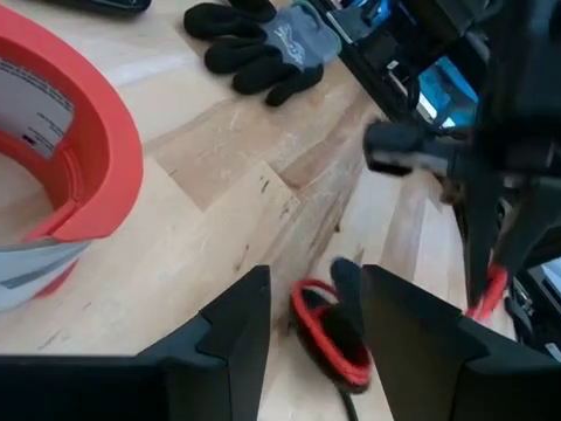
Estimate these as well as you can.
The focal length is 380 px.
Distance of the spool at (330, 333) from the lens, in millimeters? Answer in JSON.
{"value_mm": 215}

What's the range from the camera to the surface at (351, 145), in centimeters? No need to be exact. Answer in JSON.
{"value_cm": 40}

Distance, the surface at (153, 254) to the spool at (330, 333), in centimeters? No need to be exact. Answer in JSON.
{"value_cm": 11}

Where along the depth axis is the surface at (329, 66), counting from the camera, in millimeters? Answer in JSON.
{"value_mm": 469}

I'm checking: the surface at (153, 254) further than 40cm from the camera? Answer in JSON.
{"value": false}

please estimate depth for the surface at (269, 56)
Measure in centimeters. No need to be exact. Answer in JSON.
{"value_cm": 33}

